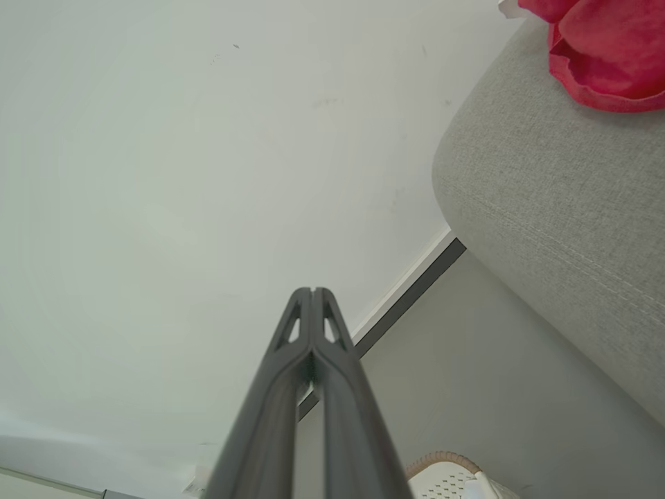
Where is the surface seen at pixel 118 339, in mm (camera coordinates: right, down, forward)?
(-488, 203, 725)

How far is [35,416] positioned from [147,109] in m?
0.832

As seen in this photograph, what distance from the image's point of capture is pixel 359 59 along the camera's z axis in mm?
581

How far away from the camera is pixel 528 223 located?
0.863ft

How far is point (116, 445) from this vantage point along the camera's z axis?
85.5 cm

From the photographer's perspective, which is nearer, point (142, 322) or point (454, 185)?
point (454, 185)

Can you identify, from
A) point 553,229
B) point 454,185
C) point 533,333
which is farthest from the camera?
point 533,333

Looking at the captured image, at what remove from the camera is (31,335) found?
68.6 cm

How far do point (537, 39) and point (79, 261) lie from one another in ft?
2.589

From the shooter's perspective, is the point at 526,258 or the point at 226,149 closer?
the point at 526,258

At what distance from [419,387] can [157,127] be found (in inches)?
27.30

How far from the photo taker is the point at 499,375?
0.561m

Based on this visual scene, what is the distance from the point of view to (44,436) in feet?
2.646

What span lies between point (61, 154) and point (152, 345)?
430 millimetres

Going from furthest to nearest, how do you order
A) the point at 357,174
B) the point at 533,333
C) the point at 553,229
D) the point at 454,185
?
the point at 357,174 → the point at 533,333 → the point at 454,185 → the point at 553,229

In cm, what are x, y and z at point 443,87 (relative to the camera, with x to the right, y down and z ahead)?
(19.3, -28.3, 61.9)

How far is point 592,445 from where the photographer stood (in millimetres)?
408

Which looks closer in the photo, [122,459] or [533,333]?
[533,333]

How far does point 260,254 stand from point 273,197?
12.1 cm

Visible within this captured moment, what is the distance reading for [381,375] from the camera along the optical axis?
0.792m

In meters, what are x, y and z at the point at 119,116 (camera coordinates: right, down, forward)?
(-0.355, -0.223, 0.556)

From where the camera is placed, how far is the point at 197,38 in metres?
0.532

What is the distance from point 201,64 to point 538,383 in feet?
2.367
